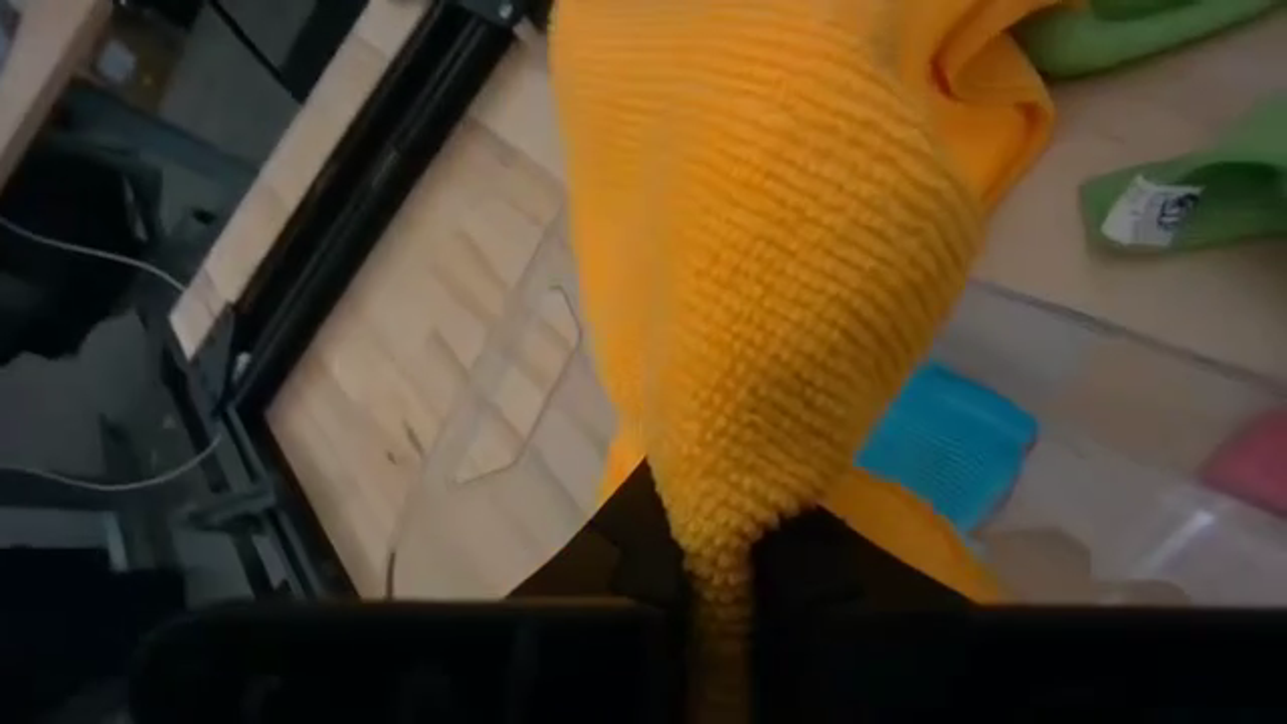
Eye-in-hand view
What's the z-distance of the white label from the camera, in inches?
~7.7 in
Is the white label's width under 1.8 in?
yes
